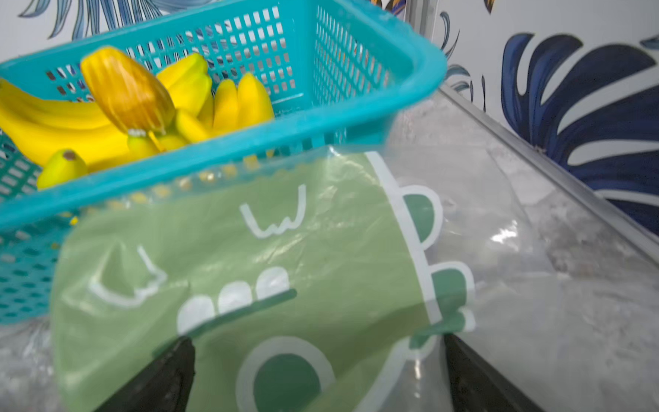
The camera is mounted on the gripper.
> How far from the camera would you say the surface at (x=566, y=264) is? Report lengths in cm. Format: JSON
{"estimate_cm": 16.3}
> Give me the depth of the surface at (x=32, y=317). Report lengths in cm. Format: JSON
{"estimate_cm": 17.4}
> Are the camera and the surface at (x=495, y=80) separated by more than 50 centimetres? Format: JSON
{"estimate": false}
> At what distance from the camera does the surface at (x=215, y=343) appear? Report lengths in cm. Format: JSON
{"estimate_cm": 9.4}
